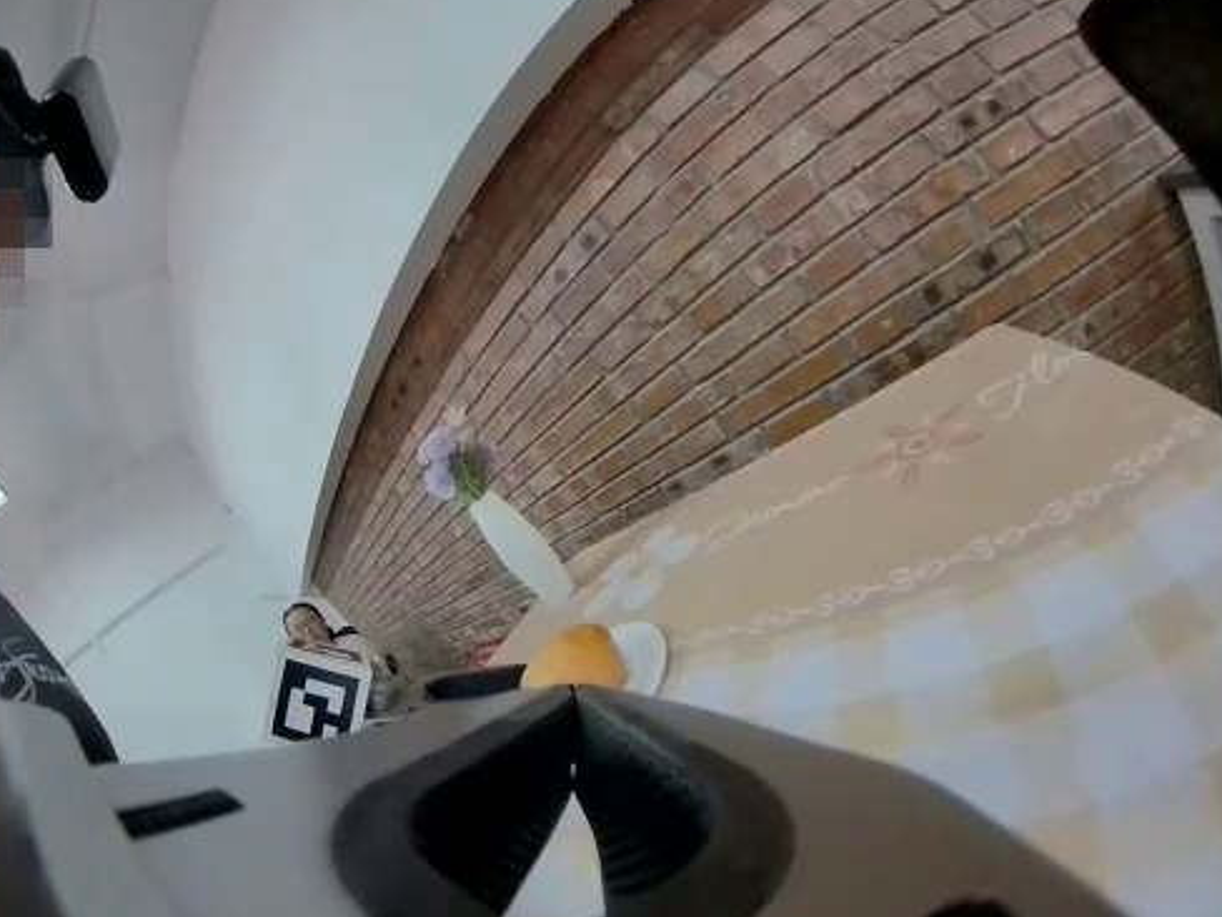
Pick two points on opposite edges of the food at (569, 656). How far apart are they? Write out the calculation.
Physical size ≈ 6.7 cm
Endpoints: (537, 656), (619, 656)
Apparent size = 619 − 537 = 82 px
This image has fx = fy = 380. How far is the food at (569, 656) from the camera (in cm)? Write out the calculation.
Depth = focal length × physical size ÷ apparent size = 380 × 6.7 ÷ 82 = 31.0 cm
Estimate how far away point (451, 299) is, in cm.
79.2
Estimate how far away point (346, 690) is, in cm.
20.0
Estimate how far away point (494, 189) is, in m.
0.614
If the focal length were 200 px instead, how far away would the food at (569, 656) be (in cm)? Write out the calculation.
Depth = focal length × physical size ÷ apparent size = 200 × 6.7 ÷ 82 = 16.3 cm
